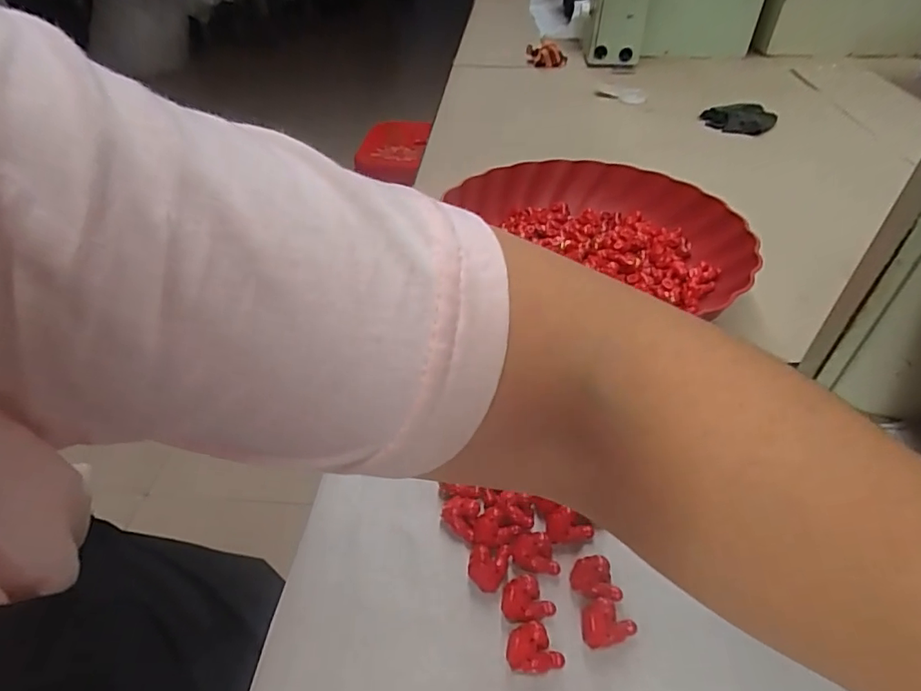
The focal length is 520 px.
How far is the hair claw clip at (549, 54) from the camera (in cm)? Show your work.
Edges: (526, 56), (566, 56)
True size: about 7.2 cm
Size in pixels = 566 - 526 = 40 px
Distance = focal length * true size / size in pixels = 520 * 7.2 / 40 = 93.6 cm
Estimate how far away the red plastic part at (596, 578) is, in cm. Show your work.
Edges: (571, 589), (620, 589)
True size: about 2.3 cm
Size in pixels = 620 - 571 = 49 px
Distance = focal length * true size / size in pixels = 520 * 2.3 / 49 = 24.4 cm
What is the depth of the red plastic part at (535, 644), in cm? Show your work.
Edges: (505, 658), (564, 658)
True size: about 2.5 cm
Size in pixels = 564 - 505 = 59 px
Distance = focal length * true size / size in pixels = 520 * 2.5 / 59 = 22.0 cm
